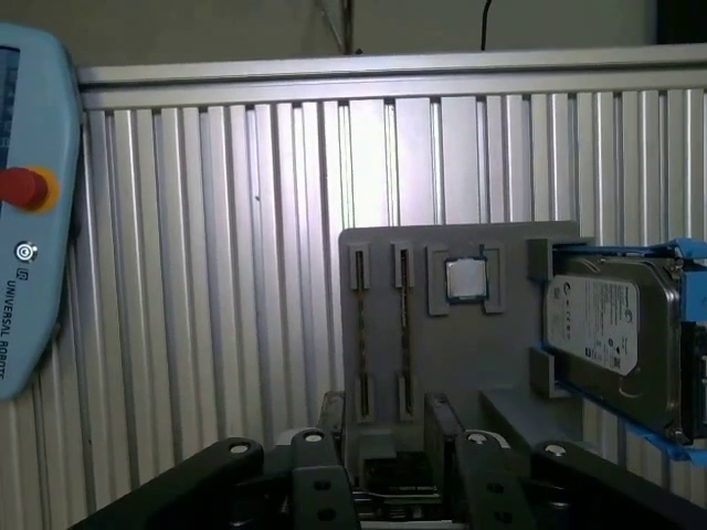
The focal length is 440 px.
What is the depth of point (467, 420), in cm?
37.7
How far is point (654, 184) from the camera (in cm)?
37.7
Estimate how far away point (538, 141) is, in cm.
37.3
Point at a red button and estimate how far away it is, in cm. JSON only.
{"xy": [23, 187], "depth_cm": 32.0}
